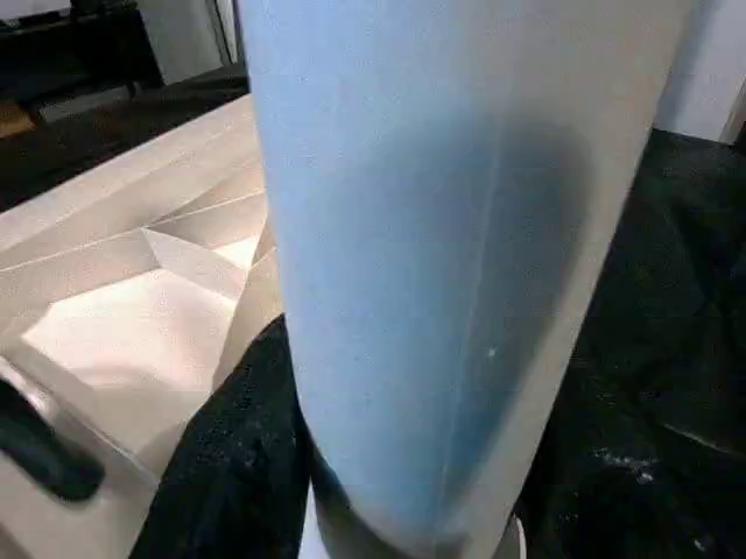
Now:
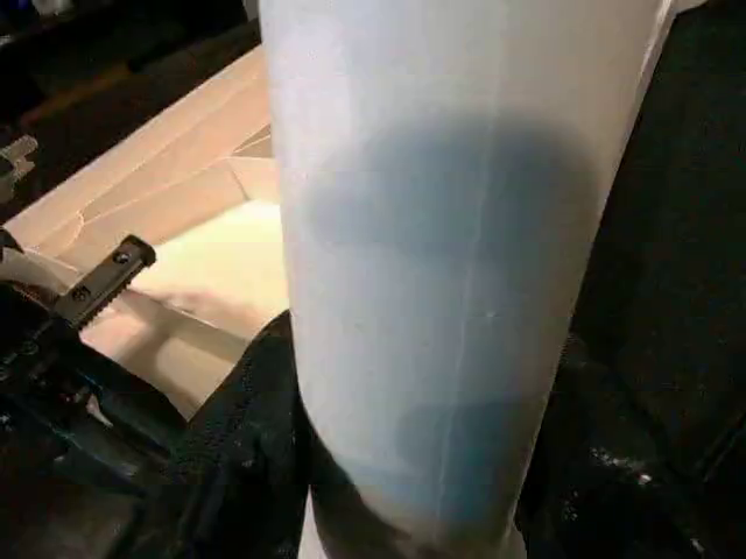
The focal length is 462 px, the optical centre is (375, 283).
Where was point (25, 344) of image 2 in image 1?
out of view
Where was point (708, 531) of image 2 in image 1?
on the gripper
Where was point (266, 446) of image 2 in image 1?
on the gripper
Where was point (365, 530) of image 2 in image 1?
on the gripper
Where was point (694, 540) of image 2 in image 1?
on the gripper
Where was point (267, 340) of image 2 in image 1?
on the gripper
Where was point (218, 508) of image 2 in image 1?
on the gripper
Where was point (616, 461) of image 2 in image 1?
on the gripper
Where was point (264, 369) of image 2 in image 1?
on the gripper
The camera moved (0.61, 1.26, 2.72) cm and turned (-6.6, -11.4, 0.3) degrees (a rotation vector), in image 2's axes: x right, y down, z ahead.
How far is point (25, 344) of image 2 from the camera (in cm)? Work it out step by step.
In image 1: out of view, so can't triangulate
Estimated depth: about 17.5 cm
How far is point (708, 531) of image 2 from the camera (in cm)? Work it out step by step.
In image 1: it moves with the camera, so can't triangulate
Estimated depth: about 5.1 cm
